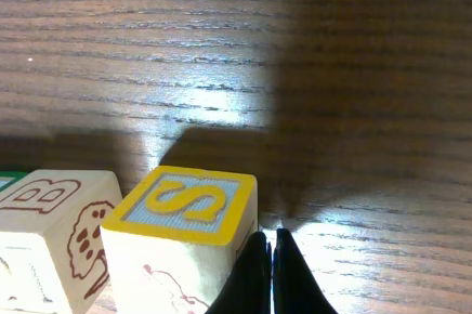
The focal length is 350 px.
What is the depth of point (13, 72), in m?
0.098
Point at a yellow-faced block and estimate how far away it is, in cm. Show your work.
Pixel: (178, 229)
Opposite edges: (105, 246), (241, 246)
Span in pixels = 241 - 105 = 136 px
Physical span: about 3.1 cm
Depth = focal length * physical span / span in pixels = 350 * 3.1 / 136 = 8.0 cm
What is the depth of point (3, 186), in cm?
10.1
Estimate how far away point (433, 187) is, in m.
0.089
